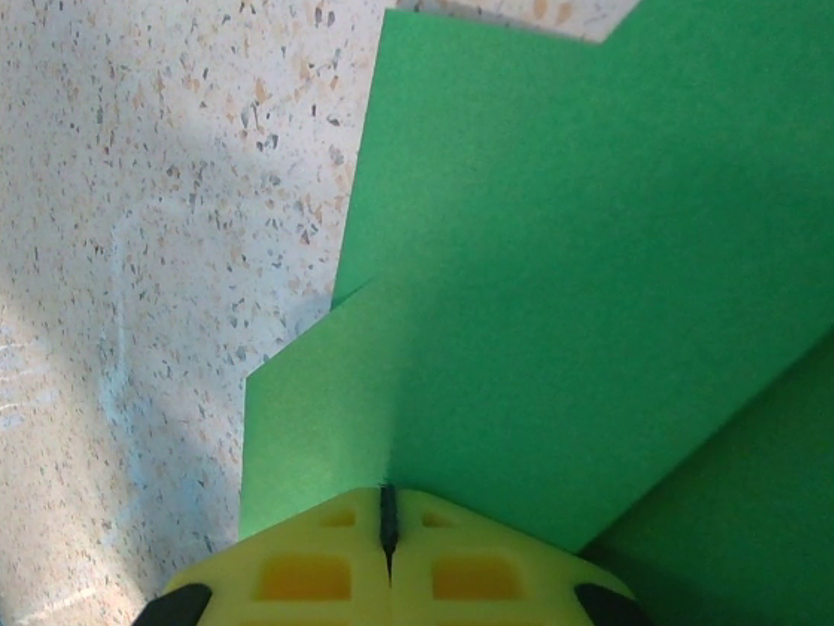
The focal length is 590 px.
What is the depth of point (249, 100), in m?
0.109
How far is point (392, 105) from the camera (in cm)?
8.3
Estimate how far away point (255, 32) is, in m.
0.105
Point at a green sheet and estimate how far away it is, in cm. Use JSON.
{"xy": [600, 239], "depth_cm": 6.3}
